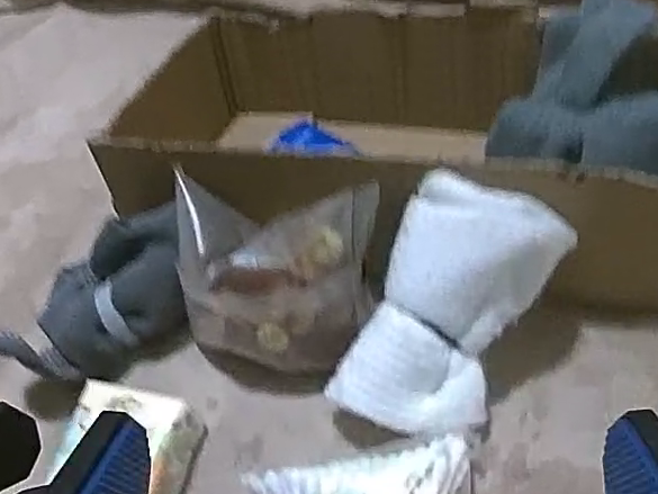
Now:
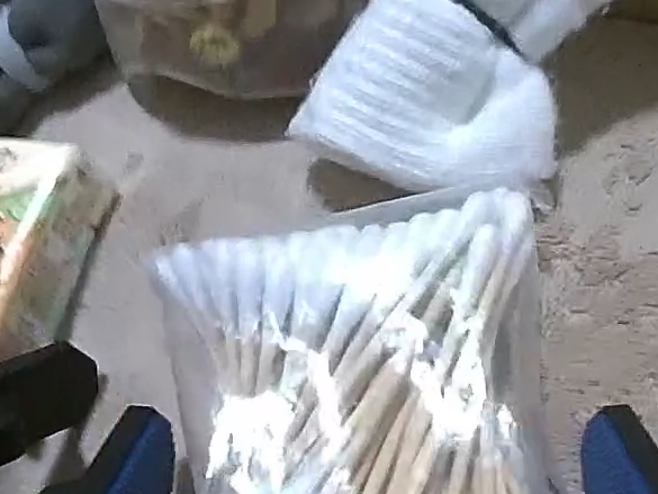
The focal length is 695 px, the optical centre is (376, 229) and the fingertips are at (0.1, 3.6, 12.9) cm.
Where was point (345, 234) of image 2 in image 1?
[364, 463]
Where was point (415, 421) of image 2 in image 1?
out of view
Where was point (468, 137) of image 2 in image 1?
[433, 404]
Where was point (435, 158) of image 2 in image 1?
[413, 417]
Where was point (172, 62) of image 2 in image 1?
[243, 345]
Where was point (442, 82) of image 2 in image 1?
[417, 374]
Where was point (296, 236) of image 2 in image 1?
[335, 464]
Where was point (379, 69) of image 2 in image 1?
[381, 366]
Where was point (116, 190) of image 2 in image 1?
[205, 425]
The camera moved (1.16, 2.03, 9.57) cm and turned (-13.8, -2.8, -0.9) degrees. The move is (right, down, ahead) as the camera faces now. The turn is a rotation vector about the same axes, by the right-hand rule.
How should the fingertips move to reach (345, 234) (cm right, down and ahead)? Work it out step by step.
Match in image 1: (364, 463)
Lens distortion: too large to triangulate
Depth: about 11.6 cm
Right of the camera = (x - centre x) * depth / focal length = (345 - 376) * 11.6 / 695 = -0.5 cm
Down from the camera = (y - centre y) * depth / focal length = (234 - 229) * 11.6 / 695 = 0.1 cm
Offset = (right, down, depth) - fingertips = (-0.5, 0.1, 11.6) - (0.1, 3.6, 12.9) = (-0.6, -3.5, -1.3) cm
Would closing now pinch that exact spot? no
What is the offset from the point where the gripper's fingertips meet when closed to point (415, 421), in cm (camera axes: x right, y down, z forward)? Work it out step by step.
Match in image 1: out of view, so can't triangulate
Depth: about 9.8 cm
Right of the camera = (x - centre x) * depth / focal length = (415 - 376) * 9.8 / 695 = 0.5 cm
Down from the camera = (y - centre y) * depth / focal length = (421 - 229) * 9.8 / 695 = 2.7 cm
Offset = (right, down, depth) - fingertips = (0.5, 2.7, 9.8) - (0.1, 3.6, 12.9) = (0.4, -0.9, -3.1) cm
Would closing now pinch that exact spot? maybe
